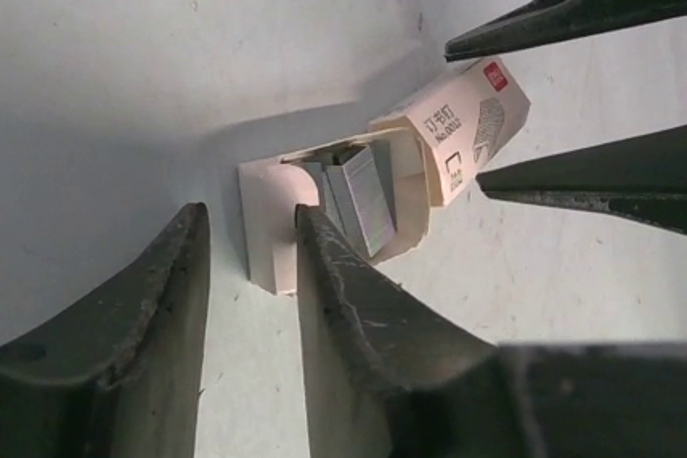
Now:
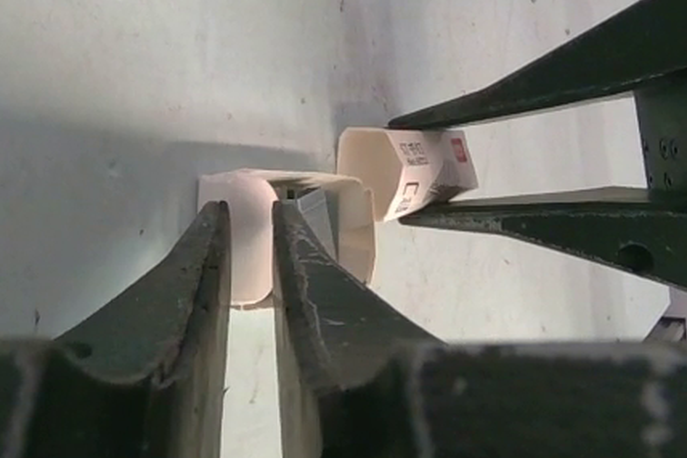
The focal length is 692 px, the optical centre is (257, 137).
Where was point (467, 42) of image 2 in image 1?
hidden
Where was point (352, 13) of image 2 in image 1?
[430, 28]
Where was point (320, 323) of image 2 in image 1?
on the gripper
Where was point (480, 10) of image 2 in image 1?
out of view
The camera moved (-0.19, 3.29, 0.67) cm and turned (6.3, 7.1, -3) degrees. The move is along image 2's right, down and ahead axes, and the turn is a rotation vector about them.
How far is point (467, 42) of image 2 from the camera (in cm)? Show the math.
Match in image 1: hidden, so can't triangulate
Estimated depth ≈ 30.9 cm
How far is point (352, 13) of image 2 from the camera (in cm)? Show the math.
Match in image 1: (430, 28)
Lens distortion: small
Corrected for the turn = (430, 28) rotated by (-6.3, -7.1, 3) degrees = (343, 113)
Shift in y = 113 - 13 = 100 px
Pixels from centre = 113 - 137 = -24 px
Depth = (focal length * move down - pixels from centre * move ahead) / shift = (692 * 3.29 - (-24) * 0.67) / 100 = (2276.68 - (-16.08)) / 100 = 2292.76 / 100 = 22.9 cm
